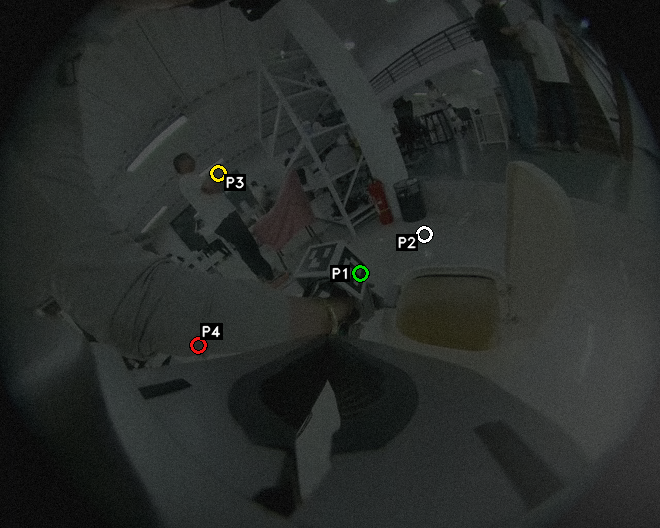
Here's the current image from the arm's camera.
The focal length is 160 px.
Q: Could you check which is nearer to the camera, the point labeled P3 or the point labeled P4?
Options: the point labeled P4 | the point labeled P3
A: the point labeled P4
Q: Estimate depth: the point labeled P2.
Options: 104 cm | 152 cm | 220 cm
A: 104 cm
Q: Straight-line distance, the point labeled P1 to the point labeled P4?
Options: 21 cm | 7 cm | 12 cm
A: 21 cm
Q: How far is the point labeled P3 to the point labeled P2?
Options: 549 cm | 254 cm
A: 549 cm
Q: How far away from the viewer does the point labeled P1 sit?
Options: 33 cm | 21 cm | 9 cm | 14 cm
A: 21 cm
